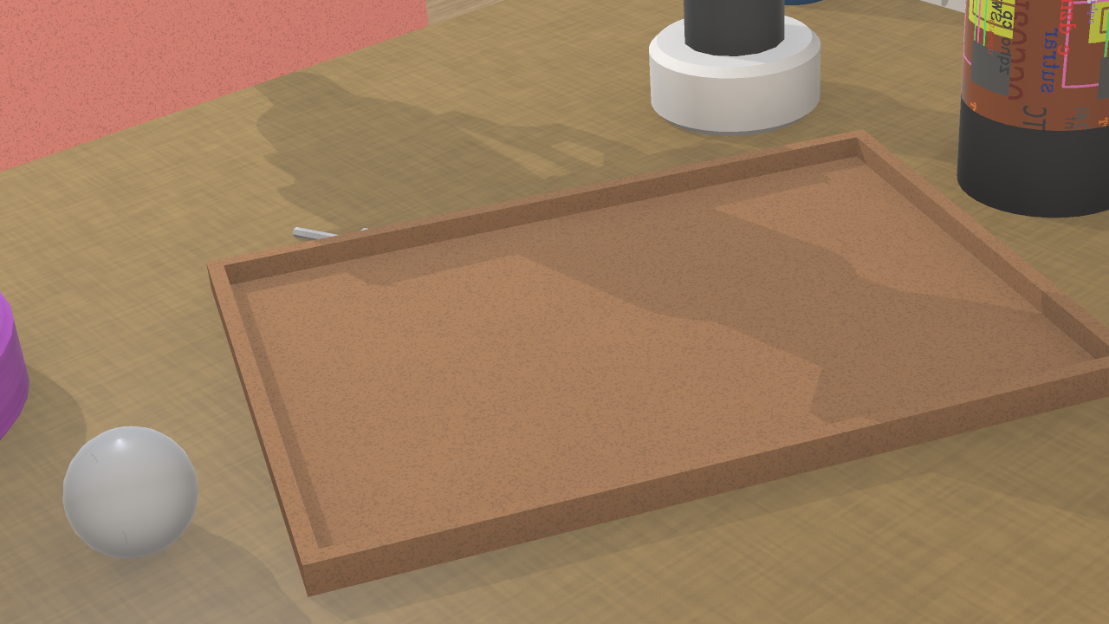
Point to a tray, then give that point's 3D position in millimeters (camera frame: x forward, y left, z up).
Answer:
(631, 351), at (655, -29, -15)

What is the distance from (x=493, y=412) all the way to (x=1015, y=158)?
0.843ft

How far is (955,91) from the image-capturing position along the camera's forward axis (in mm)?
852

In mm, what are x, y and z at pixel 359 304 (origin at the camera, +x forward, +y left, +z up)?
(700, 78, 3)

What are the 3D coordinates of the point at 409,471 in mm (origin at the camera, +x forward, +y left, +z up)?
(596, 50, -55)

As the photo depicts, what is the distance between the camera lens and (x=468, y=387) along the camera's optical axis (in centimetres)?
64.0

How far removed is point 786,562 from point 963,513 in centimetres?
6.2

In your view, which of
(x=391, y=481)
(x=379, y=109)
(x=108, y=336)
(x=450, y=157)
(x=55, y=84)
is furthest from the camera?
(x=55, y=84)

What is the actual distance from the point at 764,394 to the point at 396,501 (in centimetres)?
13.9

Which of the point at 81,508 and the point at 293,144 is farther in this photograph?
the point at 293,144

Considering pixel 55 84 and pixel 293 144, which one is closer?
pixel 293 144

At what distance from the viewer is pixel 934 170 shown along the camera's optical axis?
0.778 meters

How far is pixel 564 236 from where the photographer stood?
740 mm

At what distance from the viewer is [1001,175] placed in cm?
73.2

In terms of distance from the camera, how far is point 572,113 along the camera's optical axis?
0.861 meters

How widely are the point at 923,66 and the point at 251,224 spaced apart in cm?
35.0

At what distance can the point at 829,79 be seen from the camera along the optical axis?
0.876 m

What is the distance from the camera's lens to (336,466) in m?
0.602
